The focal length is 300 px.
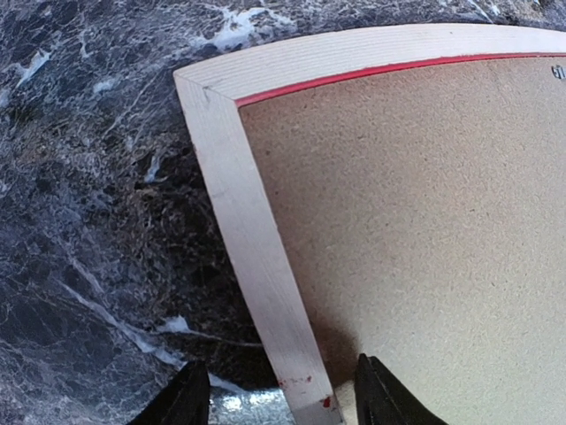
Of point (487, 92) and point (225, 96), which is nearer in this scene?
point (225, 96)

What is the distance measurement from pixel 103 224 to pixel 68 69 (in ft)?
0.22

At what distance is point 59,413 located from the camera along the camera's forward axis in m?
0.09

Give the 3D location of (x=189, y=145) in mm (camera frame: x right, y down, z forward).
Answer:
(-30, -24, 101)

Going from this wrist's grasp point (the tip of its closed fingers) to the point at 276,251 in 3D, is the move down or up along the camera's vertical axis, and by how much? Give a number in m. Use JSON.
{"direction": "up", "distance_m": 0.043}

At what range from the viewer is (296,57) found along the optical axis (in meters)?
0.09

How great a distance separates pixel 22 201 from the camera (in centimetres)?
9.1

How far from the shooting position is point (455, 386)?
0.10 m

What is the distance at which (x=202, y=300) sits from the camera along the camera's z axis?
0.10 metres

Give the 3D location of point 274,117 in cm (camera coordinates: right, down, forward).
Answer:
(0.0, -3.1, 9.5)

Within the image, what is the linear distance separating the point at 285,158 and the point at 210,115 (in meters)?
0.03

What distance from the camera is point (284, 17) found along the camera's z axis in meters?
0.10

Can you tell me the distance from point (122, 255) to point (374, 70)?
0.359 ft

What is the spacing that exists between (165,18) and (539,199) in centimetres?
18.9

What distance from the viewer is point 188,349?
10.0 cm

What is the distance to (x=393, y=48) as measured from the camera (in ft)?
0.30

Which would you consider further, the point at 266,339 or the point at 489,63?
the point at 489,63

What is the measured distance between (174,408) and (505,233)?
140 mm

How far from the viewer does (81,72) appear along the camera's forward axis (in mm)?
95

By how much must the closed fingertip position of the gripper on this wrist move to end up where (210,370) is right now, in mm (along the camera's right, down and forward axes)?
(-26, 4, 9)

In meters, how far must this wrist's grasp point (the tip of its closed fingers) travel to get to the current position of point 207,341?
0.03

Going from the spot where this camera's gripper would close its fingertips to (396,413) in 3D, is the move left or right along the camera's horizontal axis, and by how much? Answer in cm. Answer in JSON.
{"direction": "right", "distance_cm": 2.6}

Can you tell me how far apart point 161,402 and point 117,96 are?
0.10 metres

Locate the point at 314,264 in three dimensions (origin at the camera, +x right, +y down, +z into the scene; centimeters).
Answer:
(1.3, 1.6, 9.7)
